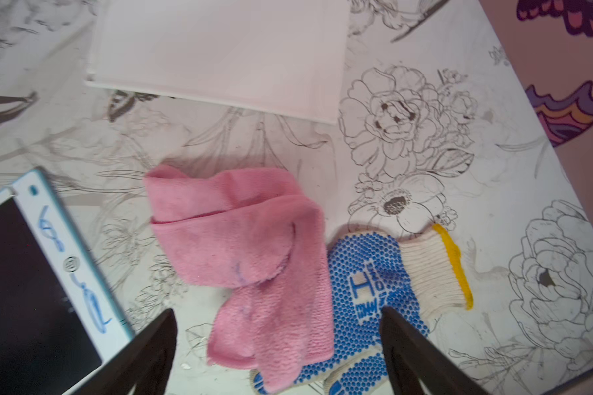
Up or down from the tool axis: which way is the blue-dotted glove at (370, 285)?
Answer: Down
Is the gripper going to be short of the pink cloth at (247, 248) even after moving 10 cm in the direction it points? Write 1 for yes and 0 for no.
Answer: 0
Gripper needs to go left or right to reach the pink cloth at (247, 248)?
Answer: Left
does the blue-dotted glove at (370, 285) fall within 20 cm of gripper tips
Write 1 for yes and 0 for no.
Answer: 1
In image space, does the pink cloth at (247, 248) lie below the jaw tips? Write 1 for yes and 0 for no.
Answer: 0
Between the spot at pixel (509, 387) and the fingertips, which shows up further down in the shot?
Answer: The spot at pixel (509, 387)
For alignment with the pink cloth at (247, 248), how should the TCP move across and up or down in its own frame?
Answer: 2.4 cm to the left and 2.3 cm down
